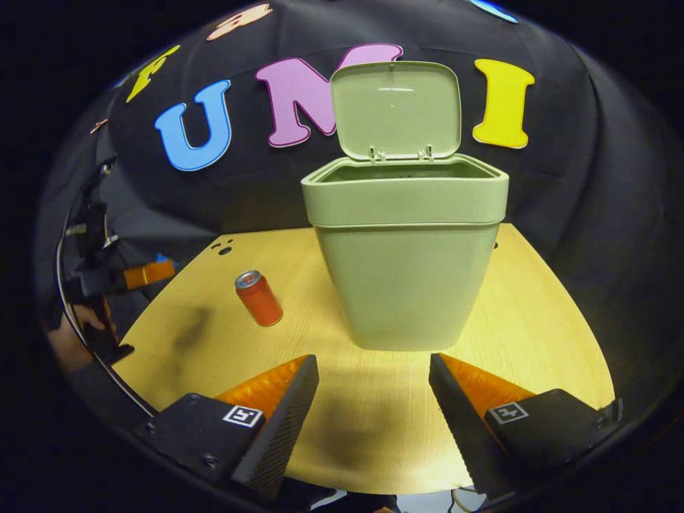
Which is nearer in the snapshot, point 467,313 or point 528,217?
point 467,313

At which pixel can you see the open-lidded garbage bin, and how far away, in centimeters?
(406, 285), 24.3 centimeters

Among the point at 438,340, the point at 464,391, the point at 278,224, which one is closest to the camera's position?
the point at 464,391

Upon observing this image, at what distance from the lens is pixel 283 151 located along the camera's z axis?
0.537 metres

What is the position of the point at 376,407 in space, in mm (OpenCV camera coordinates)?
(42, 250, 264)

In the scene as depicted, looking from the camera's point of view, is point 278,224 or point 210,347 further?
point 278,224

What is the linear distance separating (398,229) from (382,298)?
0.107 metres

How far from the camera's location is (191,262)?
77.4 centimetres

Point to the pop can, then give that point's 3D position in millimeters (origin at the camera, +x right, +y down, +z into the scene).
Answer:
(258, 298), at (-156, 86, 400)

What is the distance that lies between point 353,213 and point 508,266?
471 mm

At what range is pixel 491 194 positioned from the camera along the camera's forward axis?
0.157m

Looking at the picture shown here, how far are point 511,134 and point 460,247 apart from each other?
1.549 feet

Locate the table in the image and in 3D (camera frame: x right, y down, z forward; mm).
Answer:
(541,313), at (394, 129, 312)

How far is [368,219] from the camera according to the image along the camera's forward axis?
0.197 metres

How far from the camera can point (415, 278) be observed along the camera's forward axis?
235mm

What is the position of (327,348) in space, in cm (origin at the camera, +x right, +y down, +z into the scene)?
(-3.0, 18.4, 37.4)

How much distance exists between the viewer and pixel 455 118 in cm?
25.5

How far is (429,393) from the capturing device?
0.862 ft

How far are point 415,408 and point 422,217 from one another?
29.5cm

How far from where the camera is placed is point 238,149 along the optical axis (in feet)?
1.769
